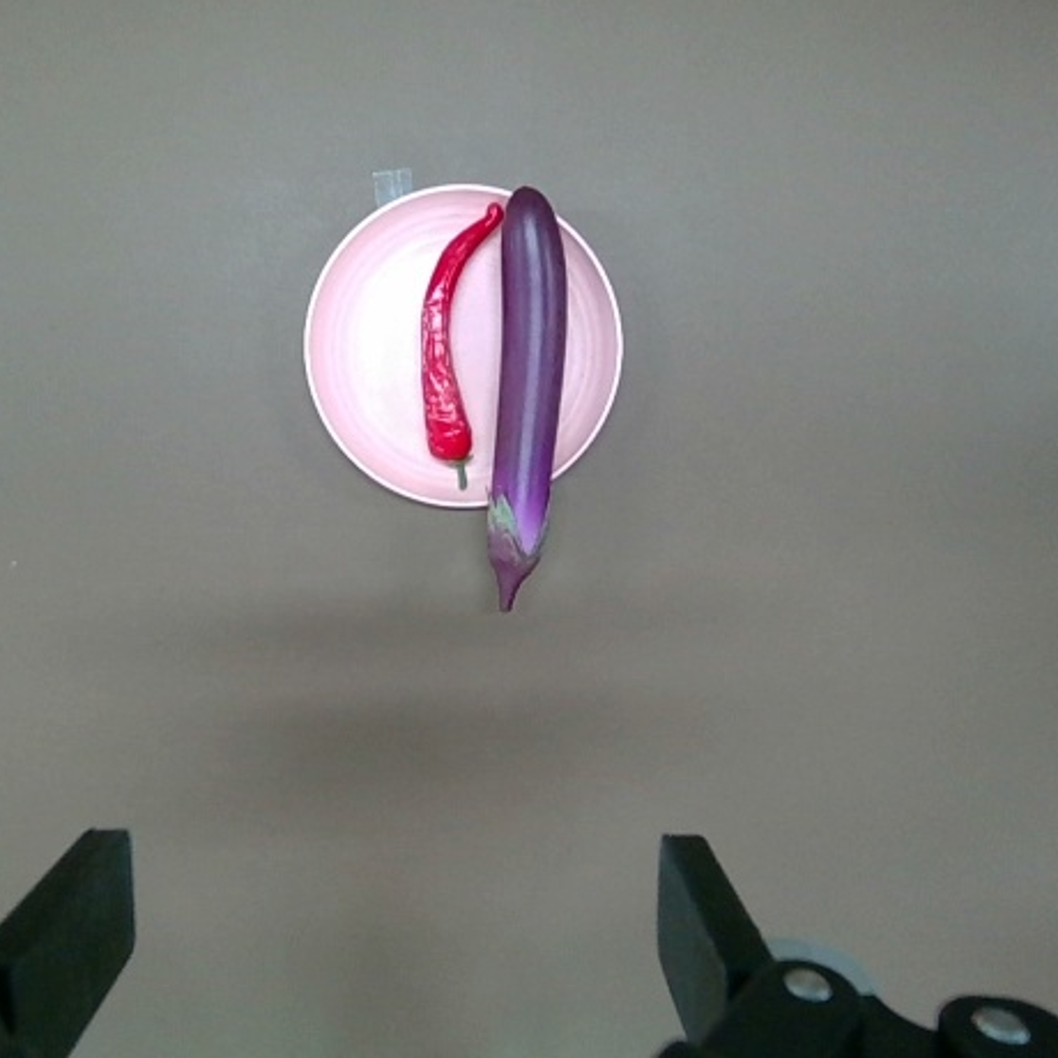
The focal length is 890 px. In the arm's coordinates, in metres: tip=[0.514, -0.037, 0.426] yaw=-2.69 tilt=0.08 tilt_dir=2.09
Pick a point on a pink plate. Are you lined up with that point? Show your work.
Pink plate: at (364, 316)
Where the gripper would land: (436, 504)
Offset right in the picture ≈ -0.044 m
Offset up in the picture ≈ 0.121 m
Picture right, in the arm's axes = (cos(yaw), sin(yaw)) = (cos(-2.69), sin(-2.69)) = (-0.900, -0.436)
Picture up, in the arm's axes = (-sin(yaw), cos(yaw)) = (0.436, -0.900)
Move = offset right × picture right + offset up × picture up = -0.044 × (-0.900, -0.436) + 0.121 × (0.436, -0.900) = (0.092, -0.090) m
Goal = tip + move = (0.514, -0.037) + (0.092, -0.090) = (0.606, -0.127) m
Length of the move = √(0.092² + (-0.090)²) = 0.129 m
Lined up (within 0.02 m)? 0.129 ≥ 0.02, so no
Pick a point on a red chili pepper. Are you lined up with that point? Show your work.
Red chili pepper: at (445, 419)
Where the gripper would land: (436, 504)
Offset right in the picture ≈ 0.006 m
Offset up in the picture ≈ 0.057 m
Picture right, in the arm's axes = (cos(yaw), sin(yaw)) = (cos(-2.69), sin(-2.69)) = (-0.900, -0.436)
Picture up, in the arm's axes = (-sin(yaw), cos(yaw)) = (0.436, -0.900)
Move = offset right × picture right + offset up × picture up = 0.006 × (-0.900, -0.436) + 0.057 × (0.436, -0.900) = (0.019, -0.054) m
Goal = tip + move = (0.514, -0.037) + (0.019, -0.054) = (0.533, -0.091) m
Length of the move = √(0.019² + (-0.054)²) = 0.057 m
Lined up (within 0.02 m)? 0.057 ≥ 0.02, so no
